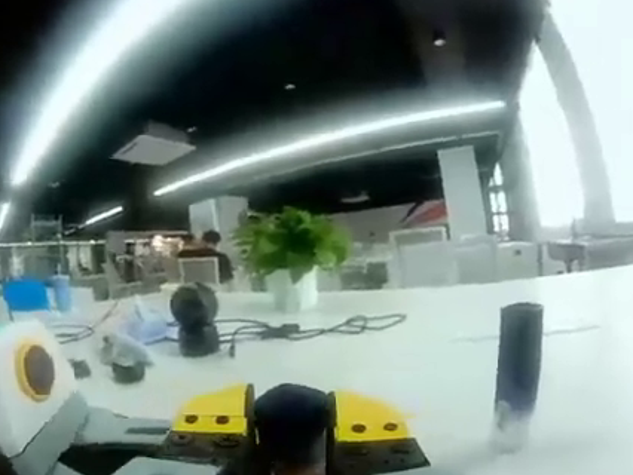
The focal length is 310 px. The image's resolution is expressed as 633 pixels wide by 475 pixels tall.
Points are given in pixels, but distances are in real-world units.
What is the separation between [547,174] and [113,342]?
3725 mm

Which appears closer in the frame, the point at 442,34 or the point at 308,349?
the point at 308,349

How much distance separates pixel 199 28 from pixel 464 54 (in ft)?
7.920

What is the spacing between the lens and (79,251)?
413.5 cm

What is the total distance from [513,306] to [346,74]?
3108 mm

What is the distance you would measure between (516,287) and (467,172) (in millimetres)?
4461

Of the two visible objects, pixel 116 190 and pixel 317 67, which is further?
pixel 116 190

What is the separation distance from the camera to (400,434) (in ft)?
0.237

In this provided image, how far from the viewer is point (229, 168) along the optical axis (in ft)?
14.482

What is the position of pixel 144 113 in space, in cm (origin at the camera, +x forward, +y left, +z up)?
(285.4, 184.7, 135.7)

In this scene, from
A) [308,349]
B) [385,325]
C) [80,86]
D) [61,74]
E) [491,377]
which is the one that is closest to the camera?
[491,377]

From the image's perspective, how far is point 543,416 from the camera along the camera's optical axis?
208mm

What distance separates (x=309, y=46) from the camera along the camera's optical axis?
2.345 meters

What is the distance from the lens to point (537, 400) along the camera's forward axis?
238 millimetres

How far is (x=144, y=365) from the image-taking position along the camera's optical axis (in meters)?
0.420

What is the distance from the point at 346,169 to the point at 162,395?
4.987 metres

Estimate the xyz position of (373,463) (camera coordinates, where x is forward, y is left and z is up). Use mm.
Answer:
(62, -15, -55)

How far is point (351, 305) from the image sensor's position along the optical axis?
876 mm

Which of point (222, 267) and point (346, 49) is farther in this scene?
point (222, 267)

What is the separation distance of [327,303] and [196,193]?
4.425 m

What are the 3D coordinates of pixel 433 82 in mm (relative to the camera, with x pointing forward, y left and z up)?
(2982, -1294, 1696)

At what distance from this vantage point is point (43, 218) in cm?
404.1

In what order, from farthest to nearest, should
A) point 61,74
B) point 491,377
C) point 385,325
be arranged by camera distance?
point 61,74 > point 385,325 > point 491,377
